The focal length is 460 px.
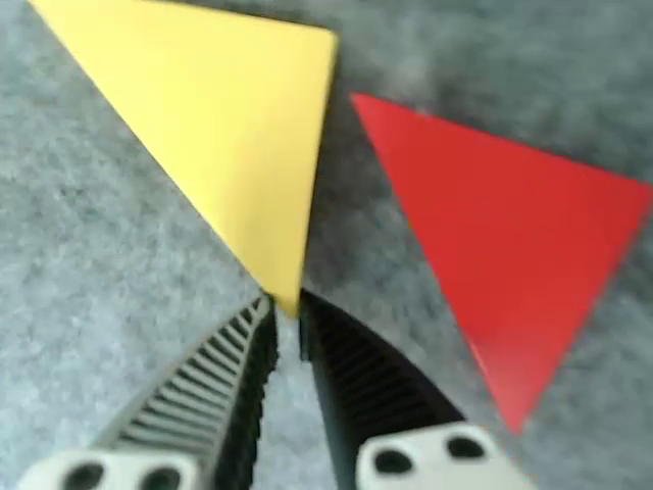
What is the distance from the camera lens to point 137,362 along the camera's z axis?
0.482 feet

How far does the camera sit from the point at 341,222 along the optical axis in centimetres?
11.9

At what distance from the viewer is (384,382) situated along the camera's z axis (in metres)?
0.091

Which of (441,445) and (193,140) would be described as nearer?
(441,445)

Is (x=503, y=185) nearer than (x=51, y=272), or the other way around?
(x=503, y=185)

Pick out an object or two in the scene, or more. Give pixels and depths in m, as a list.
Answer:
- yellow triangle (235, 123): 0.112 m

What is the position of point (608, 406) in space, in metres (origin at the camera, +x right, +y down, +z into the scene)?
(0.073, 0.041, 0.119)

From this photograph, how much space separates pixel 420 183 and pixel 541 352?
2.06 inches

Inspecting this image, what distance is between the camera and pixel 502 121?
0.103 meters

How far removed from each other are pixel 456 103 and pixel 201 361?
0.079m

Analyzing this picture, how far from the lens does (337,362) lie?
98mm

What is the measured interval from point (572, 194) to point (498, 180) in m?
0.016

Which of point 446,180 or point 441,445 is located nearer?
point 441,445

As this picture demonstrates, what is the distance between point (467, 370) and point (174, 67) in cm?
10.7

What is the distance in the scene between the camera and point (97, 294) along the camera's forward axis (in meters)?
0.142

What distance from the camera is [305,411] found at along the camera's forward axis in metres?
0.139

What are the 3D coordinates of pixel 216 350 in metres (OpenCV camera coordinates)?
(-0.023, 0.022, 0.100)

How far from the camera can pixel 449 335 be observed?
122 mm
